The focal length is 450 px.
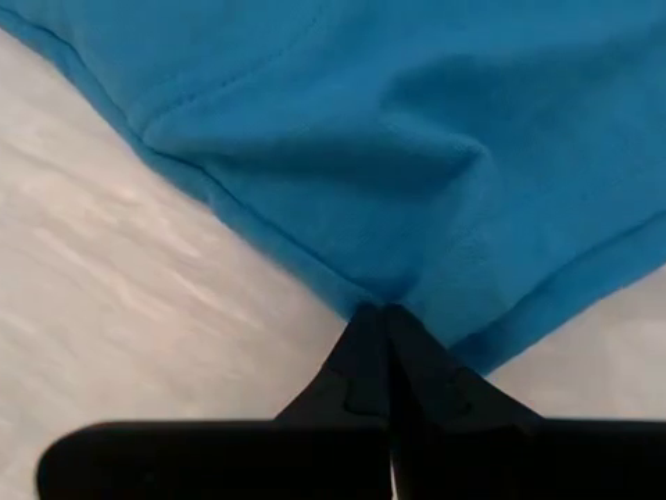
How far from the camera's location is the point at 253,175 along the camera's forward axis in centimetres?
11.9

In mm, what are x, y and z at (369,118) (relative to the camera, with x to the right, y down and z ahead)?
(9, -32, 110)

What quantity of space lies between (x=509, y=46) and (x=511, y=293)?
0.062m

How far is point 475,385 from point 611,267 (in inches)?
2.76

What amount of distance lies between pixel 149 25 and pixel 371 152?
0.228 ft

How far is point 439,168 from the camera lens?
0.114 metres

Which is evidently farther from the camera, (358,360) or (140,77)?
(140,77)

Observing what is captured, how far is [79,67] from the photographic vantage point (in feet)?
0.411

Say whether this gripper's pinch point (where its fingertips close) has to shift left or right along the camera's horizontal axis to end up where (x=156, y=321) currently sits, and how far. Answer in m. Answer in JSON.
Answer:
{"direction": "left", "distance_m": 0.059}

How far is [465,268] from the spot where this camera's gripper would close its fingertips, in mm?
26

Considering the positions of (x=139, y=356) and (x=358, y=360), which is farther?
(x=139, y=356)

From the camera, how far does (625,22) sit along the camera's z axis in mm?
113

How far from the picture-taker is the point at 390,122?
0.111 meters

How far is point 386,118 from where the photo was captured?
0.111 meters

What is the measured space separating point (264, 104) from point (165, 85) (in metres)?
0.027

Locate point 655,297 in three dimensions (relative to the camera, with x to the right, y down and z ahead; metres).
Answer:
(0.082, 0.012, 0.113)

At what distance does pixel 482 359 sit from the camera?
11.5 centimetres

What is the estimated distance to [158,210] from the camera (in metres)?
0.122

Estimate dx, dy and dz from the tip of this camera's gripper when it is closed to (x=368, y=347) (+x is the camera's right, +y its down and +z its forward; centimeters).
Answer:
(-0.5, -0.1, -2.8)

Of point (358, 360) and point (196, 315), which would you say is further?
point (196, 315)

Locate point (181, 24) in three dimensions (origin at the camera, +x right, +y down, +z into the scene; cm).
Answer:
(-4.1, -6.0, 12.0)

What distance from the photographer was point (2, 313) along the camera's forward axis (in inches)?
4.89

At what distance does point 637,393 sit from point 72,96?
6.74 inches

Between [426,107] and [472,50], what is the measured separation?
1.8cm
